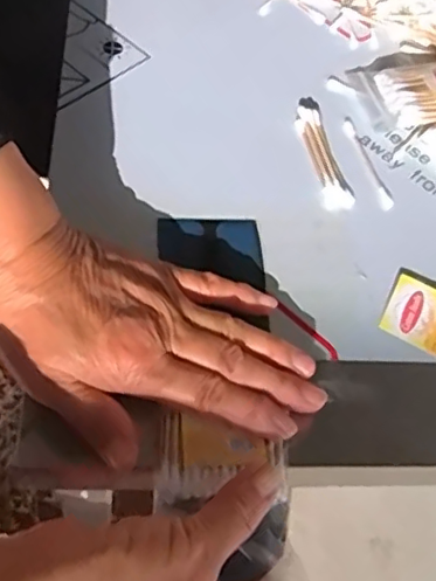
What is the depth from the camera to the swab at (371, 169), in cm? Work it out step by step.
Opposite edges: (345, 117), (389, 209)
True span across the view: about 6.7 cm
Span in pixels = sqrt((389 - 345)^2 + (209 - 117)^2) = 102 px
Focal length: about 680 px
Depth = focal length * true span / span in pixels = 680 * 6.7 / 102 = 44.7 cm
